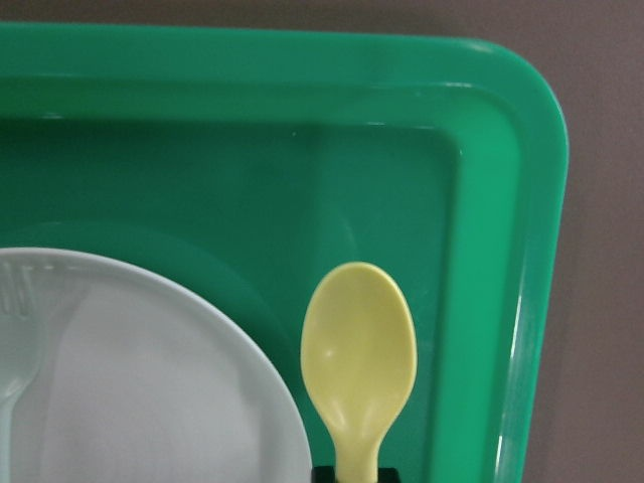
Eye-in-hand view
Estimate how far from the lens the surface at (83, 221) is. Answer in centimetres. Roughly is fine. 17 centimetres.
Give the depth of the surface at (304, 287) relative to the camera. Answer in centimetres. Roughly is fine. 18 centimetres.
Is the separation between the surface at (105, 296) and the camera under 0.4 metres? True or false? True.
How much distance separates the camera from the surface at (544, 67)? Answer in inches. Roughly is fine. 7 inches.
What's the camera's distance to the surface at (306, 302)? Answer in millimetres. 183 millimetres.
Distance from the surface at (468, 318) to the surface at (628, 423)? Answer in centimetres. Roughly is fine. 10 centimetres.
